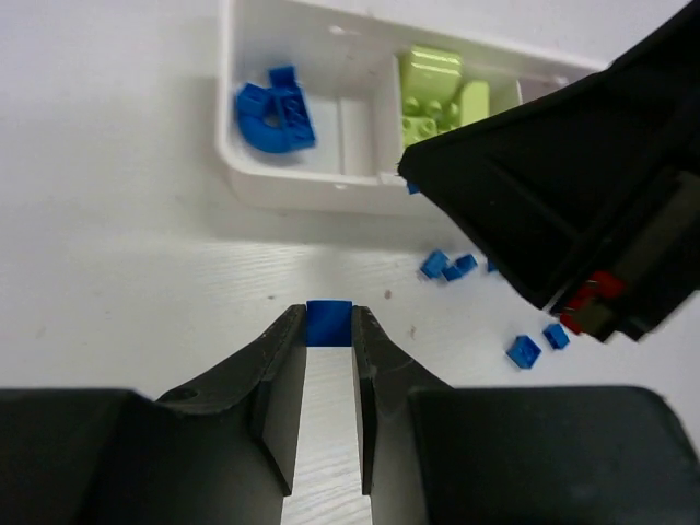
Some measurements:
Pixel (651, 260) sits 0.100 m from the camera.
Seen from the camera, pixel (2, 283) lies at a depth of 0.198 m.
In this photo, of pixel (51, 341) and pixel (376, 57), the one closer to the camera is pixel (51, 341).
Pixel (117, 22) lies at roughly 0.240 m from the camera.
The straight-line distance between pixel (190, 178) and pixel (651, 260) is 0.215 m.
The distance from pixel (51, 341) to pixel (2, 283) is 0.035 m.
